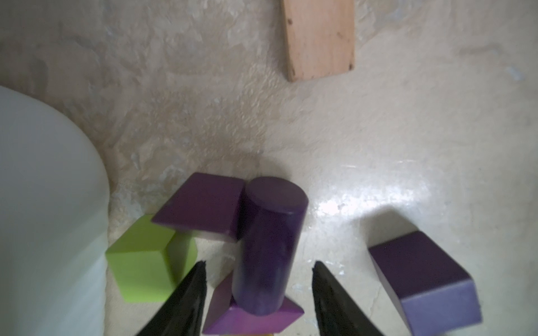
Gripper needs to go left or right to reach the bare wooden plank?
(A) left
(B) right

B

Sideways distance, fingertips to the shallow white plastic storage bin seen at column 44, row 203?
(A) 79 millimeters to the right
(B) 79 millimeters to the left

B

From the tips of the fingers, how far is it to the lime-green wooden cube?
(A) 444 millimeters
(B) 57 millimeters
(C) 224 millimeters
(D) 113 millimeters

B

Which way should you move, and how far in each direction, so you point directly at the flat purple oblong bar?
(A) 24 millimeters to the right and 39 millimeters up
(B) 24 millimeters to the left and 39 millimeters down
(C) 24 millimeters to the left and 39 millimeters up
(D) 24 millimeters to the right and 39 millimeters down

C

Which gripper-frame move puts the fingers right at the dark-purple wooden cylinder?
(A) 3 millimeters to the right, 21 millimeters up and 5 millimeters back
(B) 3 millimeters to the right, 21 millimeters down and 5 millimeters back

A

How far do the arm's fingertips sit from the chunky purple block?
(A) 228 millimeters
(B) 132 millimeters
(C) 76 millimeters

C

